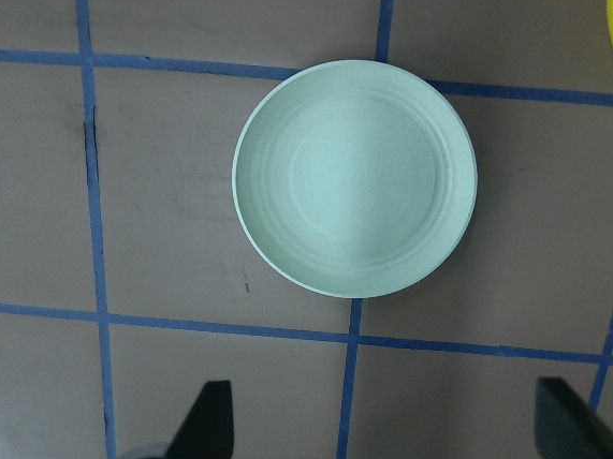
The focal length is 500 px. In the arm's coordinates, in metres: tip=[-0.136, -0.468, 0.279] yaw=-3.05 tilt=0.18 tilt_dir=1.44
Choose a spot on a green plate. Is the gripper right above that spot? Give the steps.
Green plate: at (354, 177)
Where the gripper would land: (369, 190)
Offset right in the image ~ -0.013 m
Offset up in the image ~ 0.012 m
Image right, in the arm's axes = (cos(yaw), sin(yaw)) = (cos(-3.05), sin(-3.05)) = (-0.996, -0.091)
Image up, in the arm's axes = (-sin(yaw), cos(yaw)) = (0.091, -0.996)
Move = offset right * image right + offset up * image up = -0.013 * (-0.996, -0.091) + 0.012 * (0.091, -0.996) = (0.014, -0.011) m
New position = tip + move = (-0.136, -0.468) + (0.014, -0.011) = (-0.122, -0.479) m
Length of the move = sqrt(0.014**2 + (-0.011)**2) = 0.018 m
Lined up (within 0.02 m)? 0.018 < 0.02, so yes
